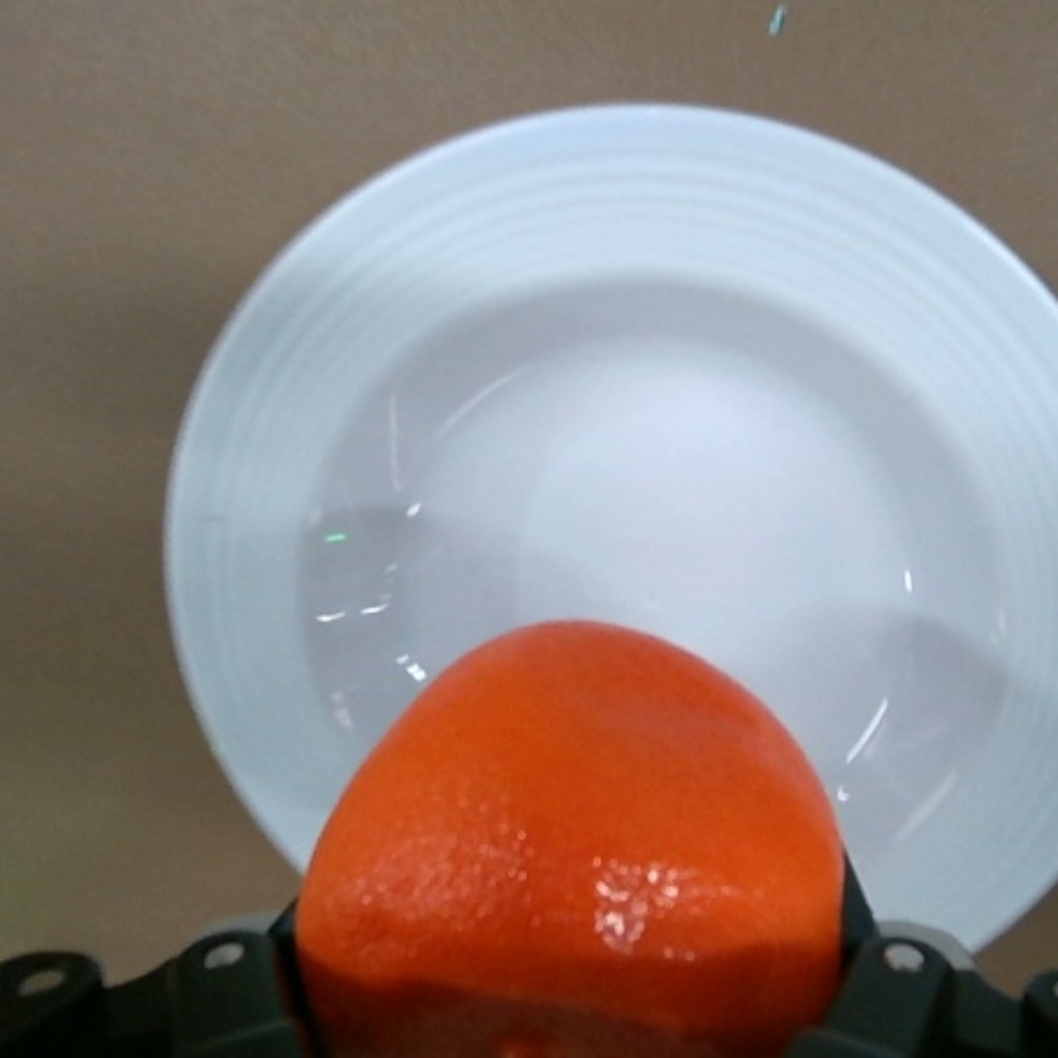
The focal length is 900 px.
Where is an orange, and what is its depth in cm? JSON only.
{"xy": [576, 868], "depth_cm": 10.4}
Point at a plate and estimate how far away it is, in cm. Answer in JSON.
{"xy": [1019, 428], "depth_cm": 17.7}
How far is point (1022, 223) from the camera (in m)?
0.191
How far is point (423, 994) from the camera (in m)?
0.103
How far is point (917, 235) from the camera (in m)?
0.166
